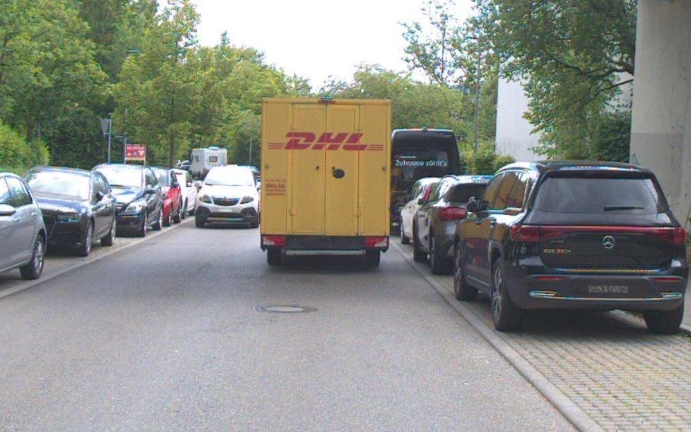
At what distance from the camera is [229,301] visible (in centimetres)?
1383

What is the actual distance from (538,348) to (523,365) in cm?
92

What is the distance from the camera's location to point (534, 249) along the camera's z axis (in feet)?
34.8

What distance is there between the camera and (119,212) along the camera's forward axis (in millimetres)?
23119

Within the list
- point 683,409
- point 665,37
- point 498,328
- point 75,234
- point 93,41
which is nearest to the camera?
point 683,409

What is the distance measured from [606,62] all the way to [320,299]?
18010 millimetres

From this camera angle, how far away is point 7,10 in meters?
32.3

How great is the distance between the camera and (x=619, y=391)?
8.06 m

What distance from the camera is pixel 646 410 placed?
7.48 m

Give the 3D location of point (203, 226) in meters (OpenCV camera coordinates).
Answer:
(-4.04, 0.27, 31.71)

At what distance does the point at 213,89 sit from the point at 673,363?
109ft

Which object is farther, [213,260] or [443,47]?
[443,47]

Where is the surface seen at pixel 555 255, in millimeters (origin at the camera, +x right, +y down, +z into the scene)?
(1969, 350, 10563)

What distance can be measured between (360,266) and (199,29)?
78.1 ft

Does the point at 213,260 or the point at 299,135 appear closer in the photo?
the point at 299,135

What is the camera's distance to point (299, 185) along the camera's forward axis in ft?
57.7

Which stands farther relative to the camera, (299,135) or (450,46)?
(450,46)

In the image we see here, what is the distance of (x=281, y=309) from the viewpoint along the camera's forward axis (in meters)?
12.9

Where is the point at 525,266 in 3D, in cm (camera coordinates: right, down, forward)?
(172, 46, 1078)

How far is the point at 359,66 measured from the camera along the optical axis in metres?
53.5

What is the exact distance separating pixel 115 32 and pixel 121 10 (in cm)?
216

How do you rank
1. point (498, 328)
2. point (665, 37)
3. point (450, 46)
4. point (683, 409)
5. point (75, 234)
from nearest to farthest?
point (683, 409) → point (498, 328) → point (75, 234) → point (665, 37) → point (450, 46)

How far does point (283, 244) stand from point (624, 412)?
10670 mm
